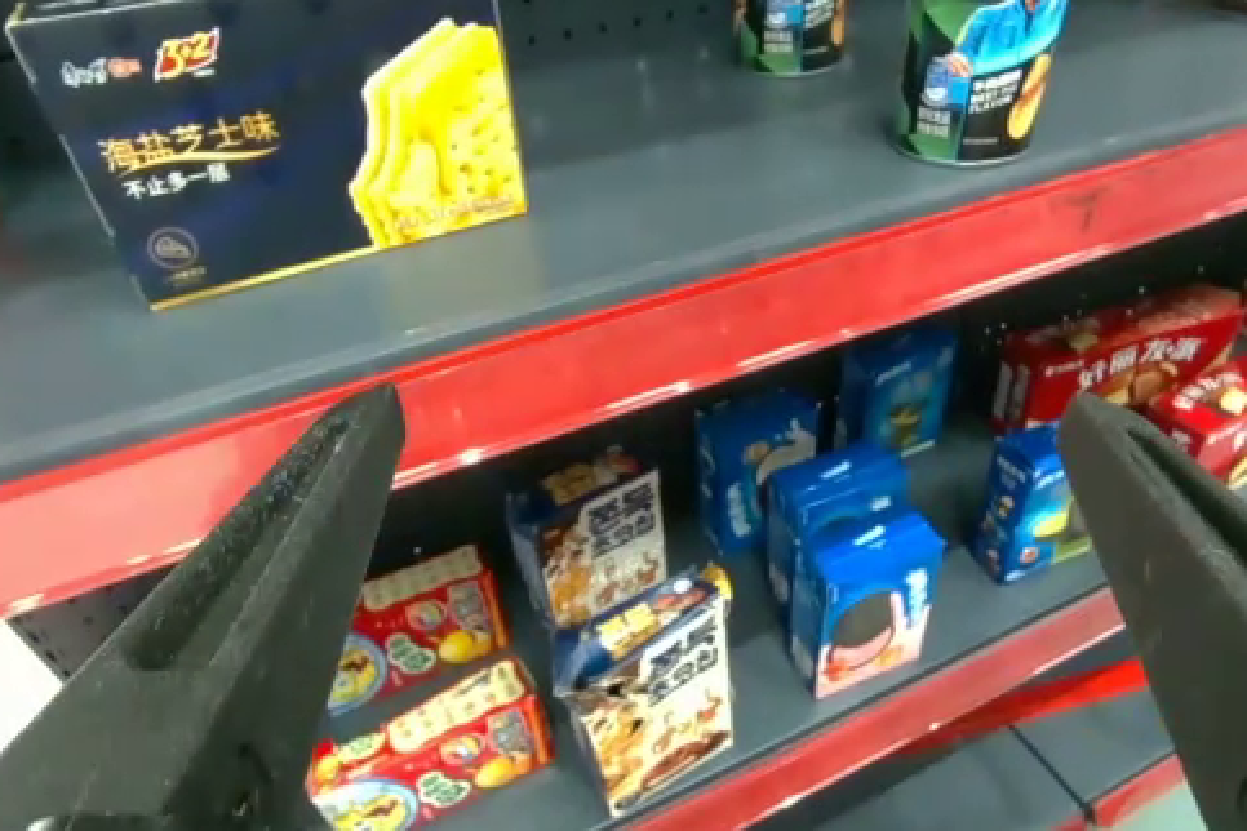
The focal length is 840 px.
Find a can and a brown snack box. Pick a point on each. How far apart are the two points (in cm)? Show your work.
Can: pixel (959, 78), depth ≈ 35.4 cm
Brown snack box: pixel (1119, 352), depth ≈ 76.8 cm
Offset across the image ≈ 30.4 cm
Depth offset = 76.8 − 35.4 = 41.4 cm
Total distance = √(offset across the image² + depth offset²) = √(30.4² + 41.4²) = 51.4 cm
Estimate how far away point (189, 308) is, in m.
0.314
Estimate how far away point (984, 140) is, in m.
0.365
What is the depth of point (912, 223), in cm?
33.9
